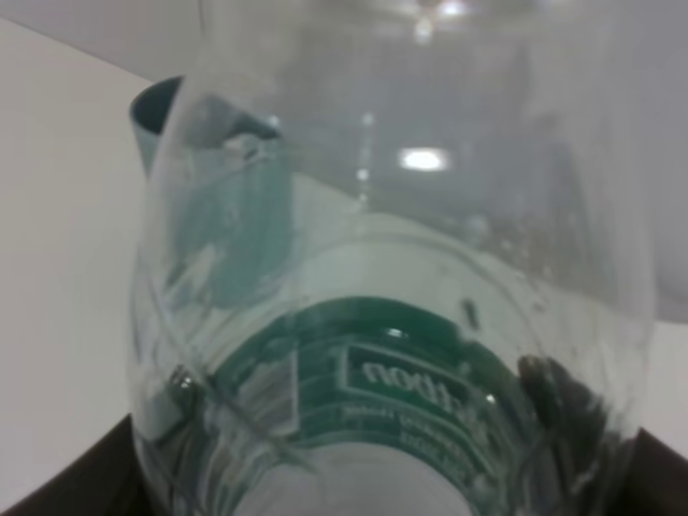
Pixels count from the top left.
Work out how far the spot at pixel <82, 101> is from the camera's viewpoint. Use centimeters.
54.6 centimeters.

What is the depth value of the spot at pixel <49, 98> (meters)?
0.550 meters.

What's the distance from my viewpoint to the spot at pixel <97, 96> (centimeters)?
55.3 centimeters.

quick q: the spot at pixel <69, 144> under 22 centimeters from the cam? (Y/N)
N.

